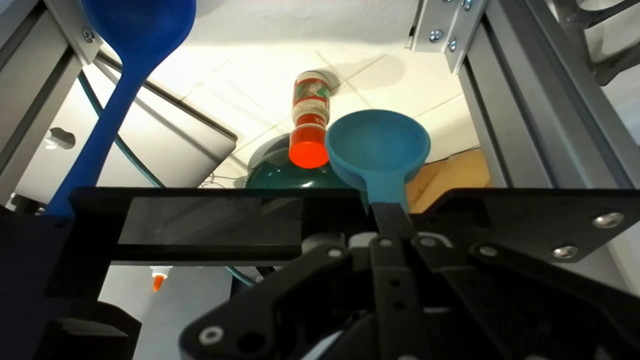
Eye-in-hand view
Which is nearer to the camera, would you say: the dark blue spoon at pixel (140, 29) or the teal spoon at pixel (377, 139)?
A: the dark blue spoon B: the teal spoon
B
Report the depth value at the black top bar at pixel (210, 220).
A: 30.0 centimetres B: 12.0 centimetres C: 18.9 centimetres
C
Depth of the silver laptop at pixel (175, 135) from the viewer?
A: 111.9 centimetres B: 165.4 centimetres C: 51.2 centimetres D: 75.7 centimetres
C
